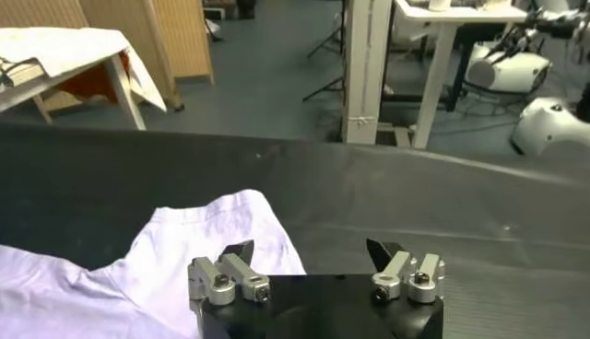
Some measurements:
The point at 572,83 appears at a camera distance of 91.9 inches.
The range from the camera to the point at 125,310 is 9.6 inches.
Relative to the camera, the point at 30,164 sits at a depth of 16.1 inches.
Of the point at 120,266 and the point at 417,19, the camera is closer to the point at 120,266.
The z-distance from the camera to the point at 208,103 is 91.5 inches.
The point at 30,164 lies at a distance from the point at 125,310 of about 11.9 inches.
